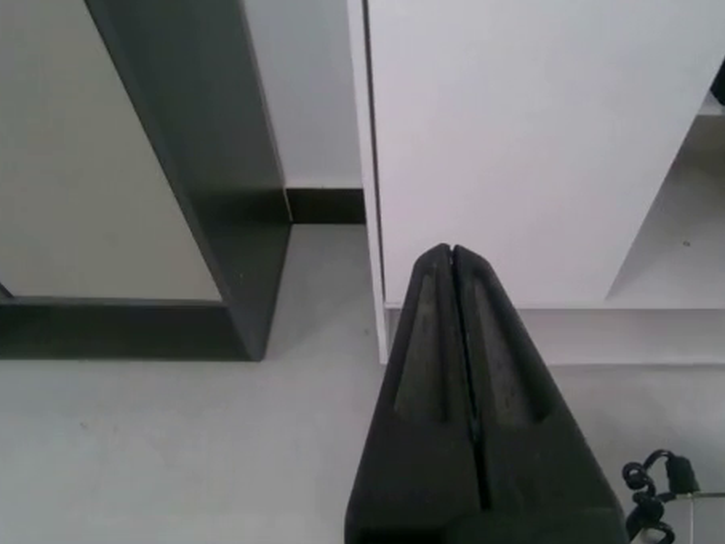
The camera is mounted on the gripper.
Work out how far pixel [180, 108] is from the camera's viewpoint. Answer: The camera is 51.5 centimetres from pixel [180, 108].
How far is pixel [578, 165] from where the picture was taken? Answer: About 46.6 centimetres.
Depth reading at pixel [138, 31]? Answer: Looks like 44.3 centimetres.
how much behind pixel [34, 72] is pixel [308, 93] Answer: Estimated 30.1 centimetres.
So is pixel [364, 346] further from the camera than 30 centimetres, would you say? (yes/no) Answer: Yes.
